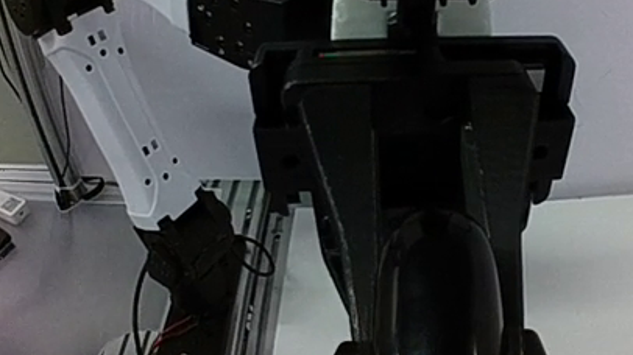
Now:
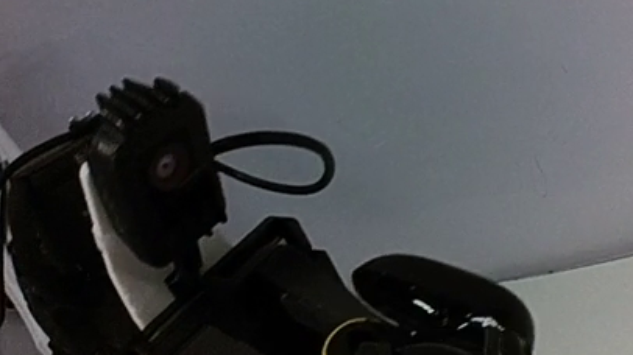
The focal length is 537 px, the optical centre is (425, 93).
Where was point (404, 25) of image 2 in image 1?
out of view
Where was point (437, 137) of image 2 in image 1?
hidden
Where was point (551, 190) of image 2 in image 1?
[584, 120]
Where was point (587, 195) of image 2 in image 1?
[616, 129]
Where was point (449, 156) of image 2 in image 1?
hidden
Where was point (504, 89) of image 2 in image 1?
[549, 24]
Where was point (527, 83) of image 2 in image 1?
[570, 20]
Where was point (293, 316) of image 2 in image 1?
moved
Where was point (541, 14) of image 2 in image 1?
out of view
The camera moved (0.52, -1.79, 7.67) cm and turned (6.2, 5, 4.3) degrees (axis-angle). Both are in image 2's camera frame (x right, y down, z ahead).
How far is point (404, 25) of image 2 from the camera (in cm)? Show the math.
In image 1: out of view, so can't triangulate
Depth by eye ≈ 48.9 cm
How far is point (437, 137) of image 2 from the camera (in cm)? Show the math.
In image 1: hidden, so can't triangulate
Depth by eye ≈ 54.3 cm
